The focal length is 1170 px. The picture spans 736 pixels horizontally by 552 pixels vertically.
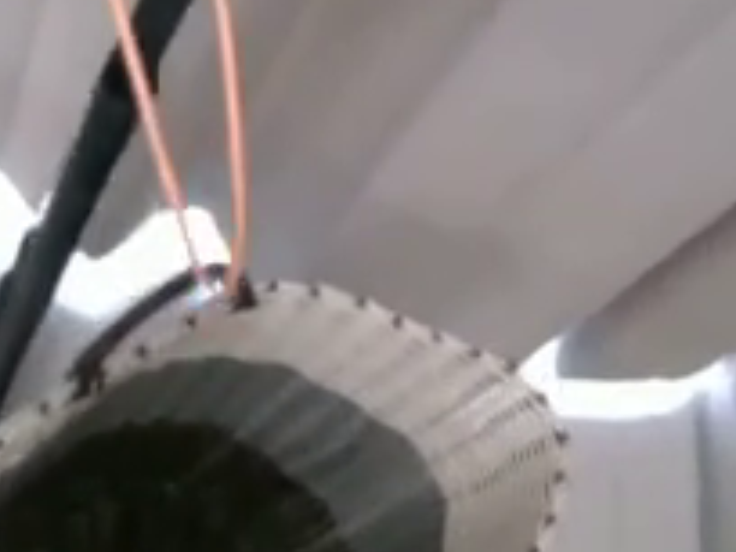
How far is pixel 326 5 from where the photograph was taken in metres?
0.869

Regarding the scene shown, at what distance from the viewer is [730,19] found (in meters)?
0.827

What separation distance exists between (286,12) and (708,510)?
88.8 centimetres

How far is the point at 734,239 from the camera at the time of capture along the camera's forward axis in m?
1.155

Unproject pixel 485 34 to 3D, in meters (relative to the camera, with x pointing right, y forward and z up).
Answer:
(0.085, 0.863, 0.180)

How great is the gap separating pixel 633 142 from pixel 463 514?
33.1 centimetres

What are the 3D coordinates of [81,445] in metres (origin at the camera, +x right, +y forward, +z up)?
(-0.258, 1.030, -0.151)

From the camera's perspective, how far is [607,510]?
139.3cm

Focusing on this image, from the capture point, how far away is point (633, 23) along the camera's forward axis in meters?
0.837

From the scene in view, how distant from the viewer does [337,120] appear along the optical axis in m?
0.976

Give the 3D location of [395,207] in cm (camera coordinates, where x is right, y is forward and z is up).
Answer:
(2.2, 107.1, 6.3)

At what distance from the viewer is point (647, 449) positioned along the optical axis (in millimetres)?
1448

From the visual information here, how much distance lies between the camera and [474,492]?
3.056ft

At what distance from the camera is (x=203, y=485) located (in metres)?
1.131
